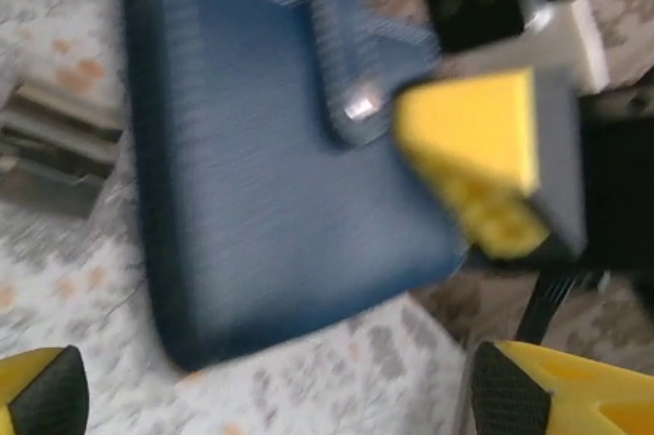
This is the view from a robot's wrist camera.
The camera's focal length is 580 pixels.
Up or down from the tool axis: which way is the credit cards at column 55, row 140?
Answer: Down
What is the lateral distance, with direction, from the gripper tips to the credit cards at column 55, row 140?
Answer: Left 16.3 centimetres
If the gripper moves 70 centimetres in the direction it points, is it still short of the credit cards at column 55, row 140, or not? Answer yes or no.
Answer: No
